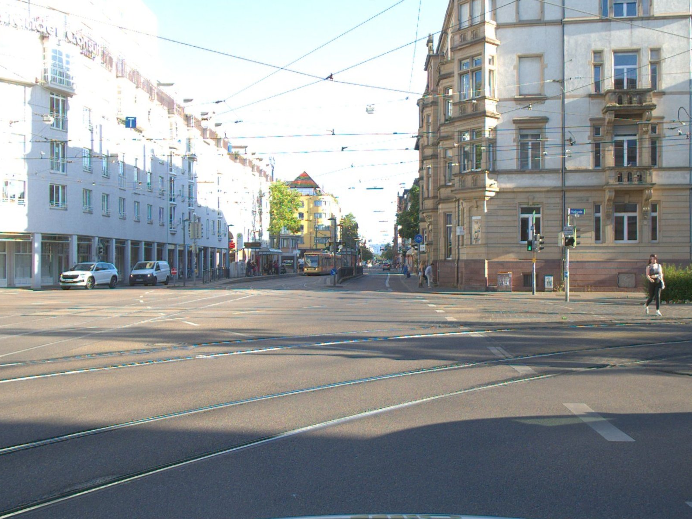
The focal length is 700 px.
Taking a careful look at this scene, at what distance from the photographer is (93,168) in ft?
166

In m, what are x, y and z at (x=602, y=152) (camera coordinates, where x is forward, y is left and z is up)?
(37.65, -14.00, 5.58)

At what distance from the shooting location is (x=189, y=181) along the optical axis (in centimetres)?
7554

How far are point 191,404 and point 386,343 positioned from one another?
5.91 meters

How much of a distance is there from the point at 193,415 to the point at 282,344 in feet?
19.9

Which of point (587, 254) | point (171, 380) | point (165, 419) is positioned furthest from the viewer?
point (587, 254)

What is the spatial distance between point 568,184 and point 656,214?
193 inches

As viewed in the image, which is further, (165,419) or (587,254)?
(587,254)

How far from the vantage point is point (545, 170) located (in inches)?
1507

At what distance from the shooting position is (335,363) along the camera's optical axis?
1049cm

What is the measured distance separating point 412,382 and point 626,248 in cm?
3211

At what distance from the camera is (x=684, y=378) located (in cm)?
895

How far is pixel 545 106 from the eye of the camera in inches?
1507

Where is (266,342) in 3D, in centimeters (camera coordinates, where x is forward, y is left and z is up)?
(1344, 153, -151)

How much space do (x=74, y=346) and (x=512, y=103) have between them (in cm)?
3099

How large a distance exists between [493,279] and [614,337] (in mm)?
25260

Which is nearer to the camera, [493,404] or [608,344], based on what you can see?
[493,404]

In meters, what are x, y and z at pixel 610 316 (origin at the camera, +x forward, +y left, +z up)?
(19.22, -7.36, -1.52)

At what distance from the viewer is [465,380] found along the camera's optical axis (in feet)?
29.2

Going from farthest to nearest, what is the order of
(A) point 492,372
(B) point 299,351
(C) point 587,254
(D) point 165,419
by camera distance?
(C) point 587,254 → (B) point 299,351 → (A) point 492,372 → (D) point 165,419

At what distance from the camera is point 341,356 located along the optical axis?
37.1ft

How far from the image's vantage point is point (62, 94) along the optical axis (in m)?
47.3
